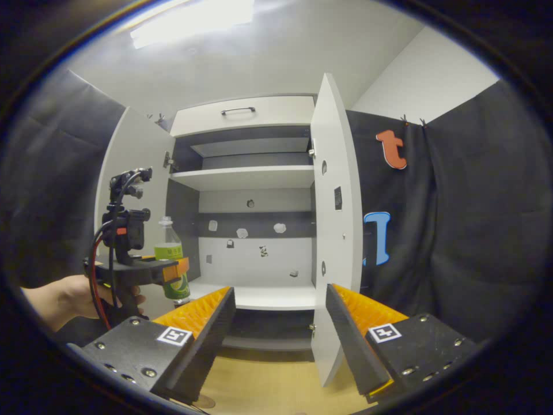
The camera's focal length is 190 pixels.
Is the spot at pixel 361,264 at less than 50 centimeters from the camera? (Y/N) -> Y
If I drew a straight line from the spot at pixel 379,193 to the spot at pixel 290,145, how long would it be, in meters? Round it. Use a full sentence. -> A straight line from the spot at pixel 379,193 to the spot at pixel 290,145 would be 0.56 meters long.
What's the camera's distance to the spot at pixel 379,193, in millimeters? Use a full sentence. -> In camera coordinates, the spot at pixel 379,193 has a depth of 869 millimeters.
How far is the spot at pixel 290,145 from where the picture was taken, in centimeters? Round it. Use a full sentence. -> The z-distance from the camera to the spot at pixel 290,145 is 70 centimeters.
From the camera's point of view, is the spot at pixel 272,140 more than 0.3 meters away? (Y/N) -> Y
